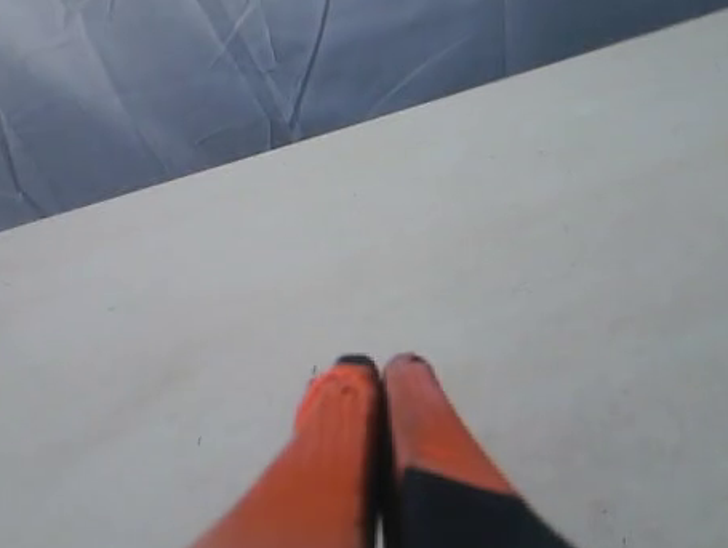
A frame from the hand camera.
The surface at (466, 213) has a depth from the camera of 61.2 cm.
The estimated depth of the surface at (575, 276) from the camera is 55.6 cm.
The surface at (272, 135) has a depth from the camera of 84.7 cm.
The z-distance from the camera to the surface at (5, 204) is 79.2 cm.
Depth comparison of the surface at (408, 451) and the surface at (106, 138): the farther is the surface at (106, 138).
